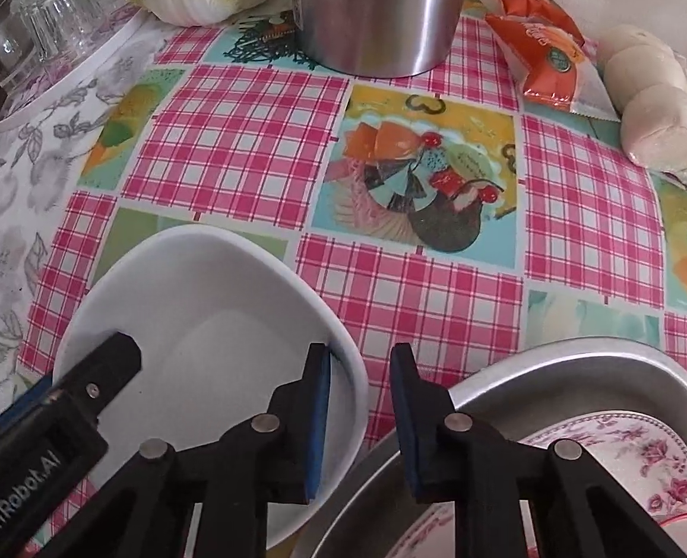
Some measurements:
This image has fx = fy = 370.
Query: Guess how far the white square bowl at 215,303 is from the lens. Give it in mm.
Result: 164 mm or so.
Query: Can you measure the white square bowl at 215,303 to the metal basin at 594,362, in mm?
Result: Looks like 168 mm.
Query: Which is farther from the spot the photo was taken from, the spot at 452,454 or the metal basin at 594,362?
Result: That would be the metal basin at 594,362.
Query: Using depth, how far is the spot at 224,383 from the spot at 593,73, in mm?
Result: 321 mm
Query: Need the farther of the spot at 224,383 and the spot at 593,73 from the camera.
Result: I think the spot at 593,73.
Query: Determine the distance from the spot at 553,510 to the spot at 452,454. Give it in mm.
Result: That's roughly 27 mm.
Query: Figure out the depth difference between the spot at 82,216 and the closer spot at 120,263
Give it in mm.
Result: 74 mm behind.
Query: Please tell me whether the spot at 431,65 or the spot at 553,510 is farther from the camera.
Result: I think the spot at 431,65.
